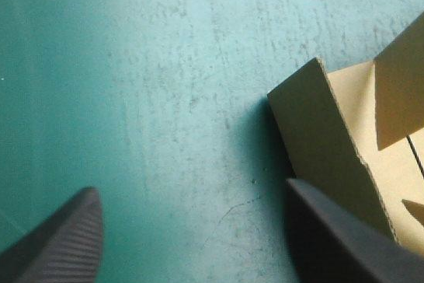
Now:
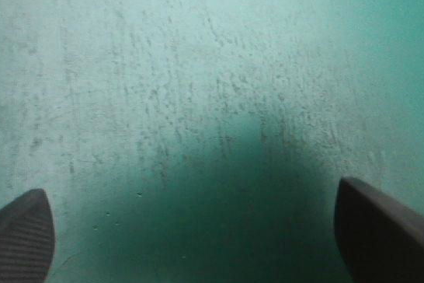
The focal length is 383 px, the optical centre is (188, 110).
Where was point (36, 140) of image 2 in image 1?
[193, 98]
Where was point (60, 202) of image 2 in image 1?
[220, 156]
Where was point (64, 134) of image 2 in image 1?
[218, 91]
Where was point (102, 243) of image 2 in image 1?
[261, 197]
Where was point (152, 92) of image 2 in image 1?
[301, 46]
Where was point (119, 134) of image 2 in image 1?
[269, 91]
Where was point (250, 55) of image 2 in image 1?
out of view
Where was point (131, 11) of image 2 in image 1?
out of view
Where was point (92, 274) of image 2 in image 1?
[254, 225]
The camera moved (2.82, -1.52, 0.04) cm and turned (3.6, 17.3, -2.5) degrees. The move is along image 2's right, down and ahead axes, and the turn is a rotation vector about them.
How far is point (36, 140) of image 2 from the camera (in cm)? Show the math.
Match in image 1: (193, 98)
Lens distortion: small
Corrected for the turn = (193, 98) rotated by (-3.6, -17.3, 2.5) degrees = (74, 120)
Parallax in x = 74 - 36 = 38 px
Pixels from centre = 74 - 188 = -114 px
Depth = (focal length * move right - pixels from centre * move ahead) / parallax = (383 * 2.82 - (-114) * 0.04) / 38 = (1080.06 - (-4.56)) / 38 = 1084.62 / 38 = 28.5 cm
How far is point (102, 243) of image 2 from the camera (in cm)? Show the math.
Match in image 1: (261, 197)
Lens distortion: small
Corrected for the turn = (261, 197) rotated by (-3.6, -17.3, 2.5) degrees = (140, 222)
Parallax in x = 140 - 102 = 38 px
Pixels from centre = 140 - 188 = -48 px
Depth = (focal length * move right - pixels from centre * move ahead) / parallax = (383 * 2.82 - (-48) * 0.04) / 38 = (1080.06 - (-1.92)) / 38 = 1081.98 / 38 = 28.5 cm
